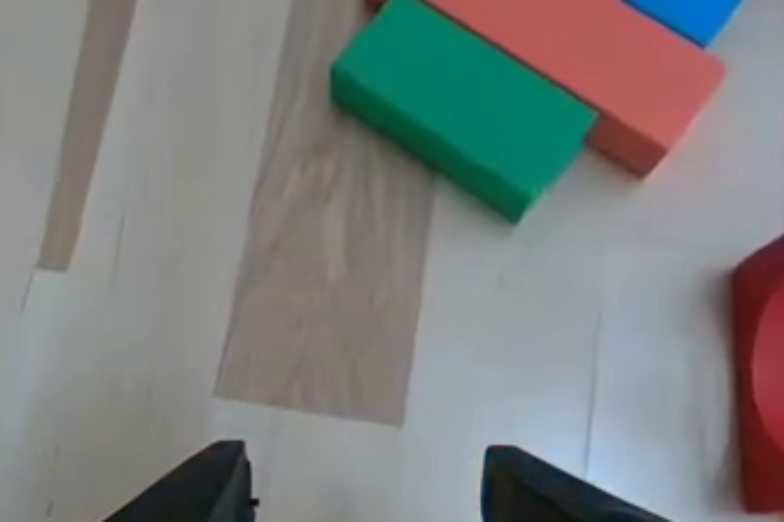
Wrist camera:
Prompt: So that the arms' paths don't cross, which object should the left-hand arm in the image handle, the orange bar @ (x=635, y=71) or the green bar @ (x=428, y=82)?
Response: The green bar

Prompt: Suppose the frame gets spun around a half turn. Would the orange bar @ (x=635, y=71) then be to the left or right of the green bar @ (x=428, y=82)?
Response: Left

